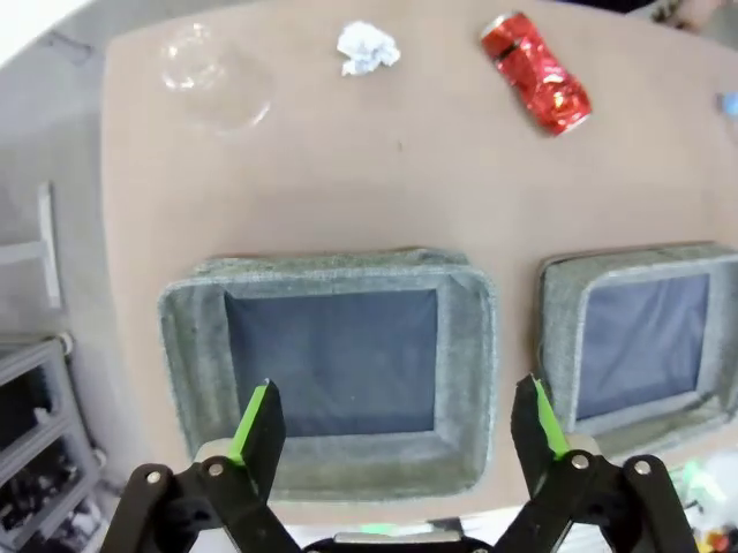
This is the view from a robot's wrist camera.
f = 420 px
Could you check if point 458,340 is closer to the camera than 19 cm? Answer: no
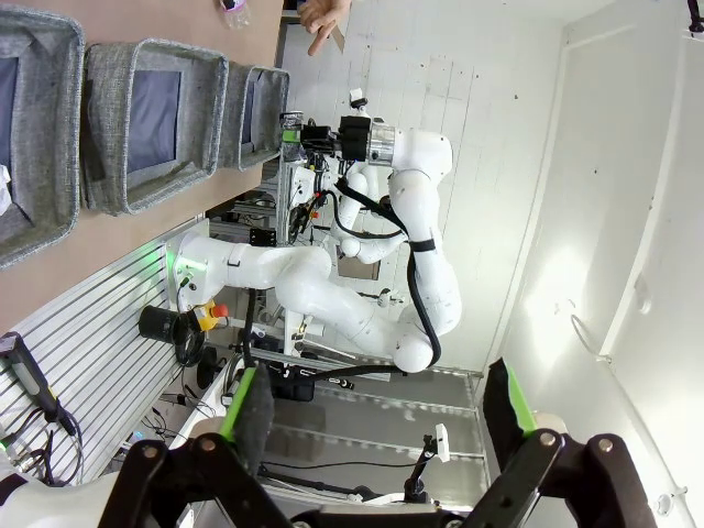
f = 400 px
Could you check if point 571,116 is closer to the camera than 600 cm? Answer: yes
